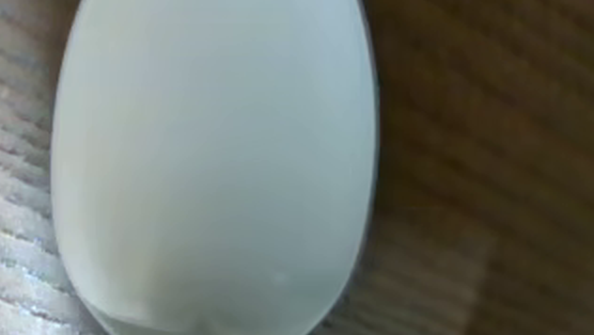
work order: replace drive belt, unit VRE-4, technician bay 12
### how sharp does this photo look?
it's pretty soft and blurry, without much fine detail.

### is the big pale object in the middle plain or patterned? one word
plain

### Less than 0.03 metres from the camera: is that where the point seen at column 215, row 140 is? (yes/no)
No.

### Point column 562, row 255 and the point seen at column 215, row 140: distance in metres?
0.048 metres.

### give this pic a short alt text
smooth white oval object on a streaky brown surface

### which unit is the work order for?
the work order is for unit VRE-4.

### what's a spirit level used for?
it's used to check whether a surface is level or plumb.

